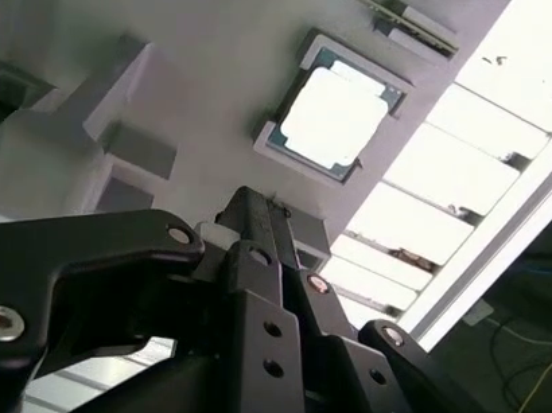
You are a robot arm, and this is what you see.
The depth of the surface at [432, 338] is 370 mm.
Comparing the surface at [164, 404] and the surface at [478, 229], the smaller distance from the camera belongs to the surface at [164, 404].
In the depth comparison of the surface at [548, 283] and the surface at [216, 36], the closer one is the surface at [216, 36].
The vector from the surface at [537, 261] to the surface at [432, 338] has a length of 1035 mm.
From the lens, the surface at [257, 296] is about 100 mm away.
